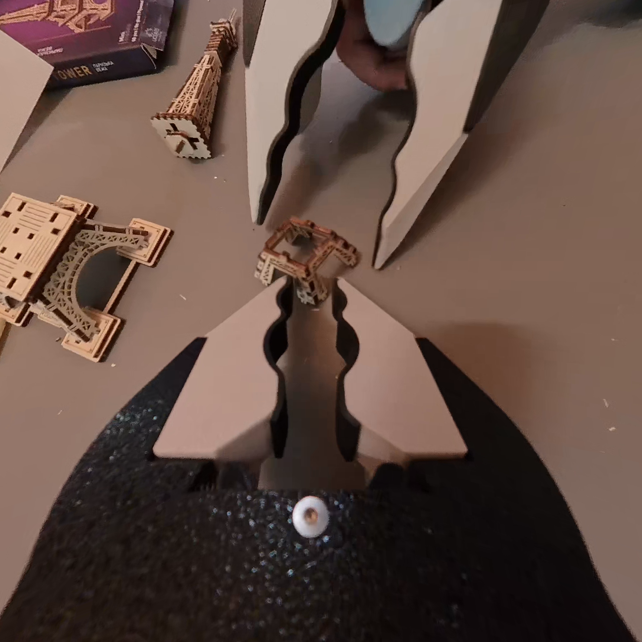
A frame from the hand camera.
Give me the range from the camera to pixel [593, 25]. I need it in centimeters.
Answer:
Pixel [593, 25] sits about 17.7 centimeters away.
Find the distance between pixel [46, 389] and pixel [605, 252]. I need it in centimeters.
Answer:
Looks like 29.3 centimeters.
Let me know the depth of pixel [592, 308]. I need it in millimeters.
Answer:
Roughly 140 millimeters from the viewpoint.
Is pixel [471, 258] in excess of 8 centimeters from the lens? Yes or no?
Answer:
yes
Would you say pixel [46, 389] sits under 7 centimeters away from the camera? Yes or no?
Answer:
no
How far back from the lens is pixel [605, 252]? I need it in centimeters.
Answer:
The camera is 14.5 centimeters from pixel [605, 252].
